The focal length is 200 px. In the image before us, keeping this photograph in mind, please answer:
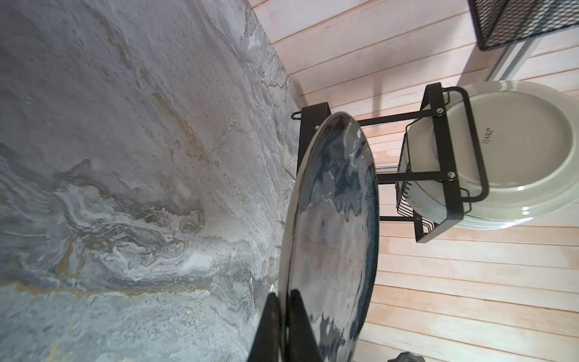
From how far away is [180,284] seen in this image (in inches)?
6.84

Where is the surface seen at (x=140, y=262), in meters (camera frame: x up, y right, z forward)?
(-0.051, -0.103, 0.146)

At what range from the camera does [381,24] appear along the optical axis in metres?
0.342

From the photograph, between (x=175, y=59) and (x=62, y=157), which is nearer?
(x=62, y=157)

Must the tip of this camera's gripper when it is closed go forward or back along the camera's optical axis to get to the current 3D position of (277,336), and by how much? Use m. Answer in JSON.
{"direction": "back", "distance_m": 0.025}

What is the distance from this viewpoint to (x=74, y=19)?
0.119m

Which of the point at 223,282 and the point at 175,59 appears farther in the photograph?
the point at 223,282

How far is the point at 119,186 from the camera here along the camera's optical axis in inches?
5.36

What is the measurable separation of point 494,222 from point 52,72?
1.442 ft

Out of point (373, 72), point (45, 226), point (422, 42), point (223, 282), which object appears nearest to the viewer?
point (45, 226)

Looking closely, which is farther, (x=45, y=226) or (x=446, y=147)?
(x=446, y=147)

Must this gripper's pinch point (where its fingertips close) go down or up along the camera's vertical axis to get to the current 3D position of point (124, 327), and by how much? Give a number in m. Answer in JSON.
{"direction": "down", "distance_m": 0.037}

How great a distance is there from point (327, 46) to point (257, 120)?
0.216 meters

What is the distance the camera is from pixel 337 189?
0.129 meters

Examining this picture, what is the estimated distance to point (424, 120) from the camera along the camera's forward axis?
31.6cm

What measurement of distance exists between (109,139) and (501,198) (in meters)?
0.401

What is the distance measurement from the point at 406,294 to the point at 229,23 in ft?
3.206

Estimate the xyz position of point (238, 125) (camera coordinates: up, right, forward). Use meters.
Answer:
(0.071, -0.057, 0.254)

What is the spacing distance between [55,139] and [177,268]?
11.3cm

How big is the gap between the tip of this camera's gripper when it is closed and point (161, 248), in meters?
0.116

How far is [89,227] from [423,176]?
1.156ft

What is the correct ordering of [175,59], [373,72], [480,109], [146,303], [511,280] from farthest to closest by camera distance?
[511,280], [373,72], [480,109], [175,59], [146,303]

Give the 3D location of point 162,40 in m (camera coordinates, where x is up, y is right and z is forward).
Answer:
(0.113, -0.100, 0.167)

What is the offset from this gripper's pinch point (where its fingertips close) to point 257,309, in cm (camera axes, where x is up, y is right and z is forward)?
(-10.7, -3.4, 18.5)

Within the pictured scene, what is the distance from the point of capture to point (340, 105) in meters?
0.535

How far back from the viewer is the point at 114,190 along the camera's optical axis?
13.3 centimetres

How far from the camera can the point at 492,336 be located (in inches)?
26.94
